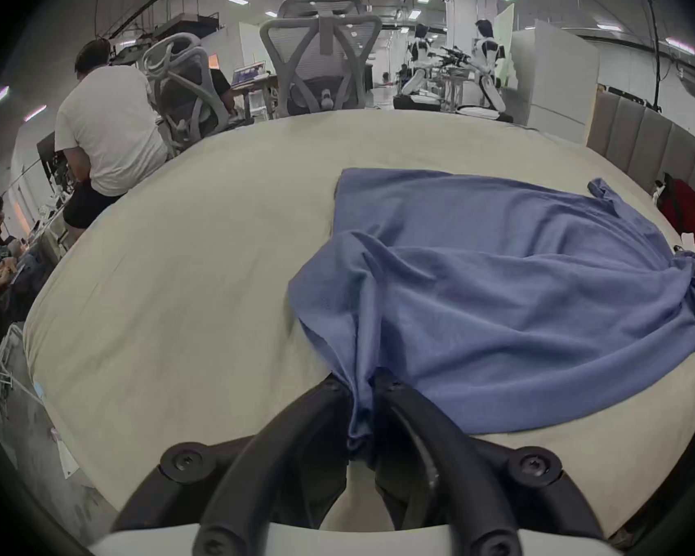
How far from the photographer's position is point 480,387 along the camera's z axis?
106mm

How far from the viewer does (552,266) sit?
0.434 feet

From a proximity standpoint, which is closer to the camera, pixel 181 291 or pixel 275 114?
pixel 181 291

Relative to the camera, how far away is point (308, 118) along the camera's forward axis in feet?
2.378

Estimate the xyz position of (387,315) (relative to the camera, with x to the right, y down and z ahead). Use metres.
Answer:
(0.023, 0.022, 0.132)

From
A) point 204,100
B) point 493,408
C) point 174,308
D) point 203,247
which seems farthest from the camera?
point 204,100

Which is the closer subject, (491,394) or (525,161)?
(491,394)

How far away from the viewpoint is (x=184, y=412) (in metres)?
0.110

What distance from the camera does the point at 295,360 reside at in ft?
0.442

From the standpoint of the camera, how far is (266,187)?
12.06 inches

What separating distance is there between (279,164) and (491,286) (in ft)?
1.253

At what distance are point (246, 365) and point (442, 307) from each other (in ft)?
0.417

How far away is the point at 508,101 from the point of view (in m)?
2.081

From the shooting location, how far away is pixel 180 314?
0.164m

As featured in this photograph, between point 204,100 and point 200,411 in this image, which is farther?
point 204,100

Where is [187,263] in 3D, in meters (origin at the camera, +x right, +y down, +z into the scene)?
(-0.169, -0.014, 0.208)

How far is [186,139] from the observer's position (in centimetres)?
100.8

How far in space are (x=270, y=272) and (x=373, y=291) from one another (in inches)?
3.82

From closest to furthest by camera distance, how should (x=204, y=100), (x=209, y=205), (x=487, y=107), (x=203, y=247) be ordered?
(x=203, y=247)
(x=209, y=205)
(x=204, y=100)
(x=487, y=107)

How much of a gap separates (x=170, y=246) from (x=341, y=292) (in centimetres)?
24.5

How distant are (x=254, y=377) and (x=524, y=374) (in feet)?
0.544

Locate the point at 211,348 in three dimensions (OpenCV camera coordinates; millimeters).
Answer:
(-96, 50, 142)

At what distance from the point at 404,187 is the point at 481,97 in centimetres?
332.2
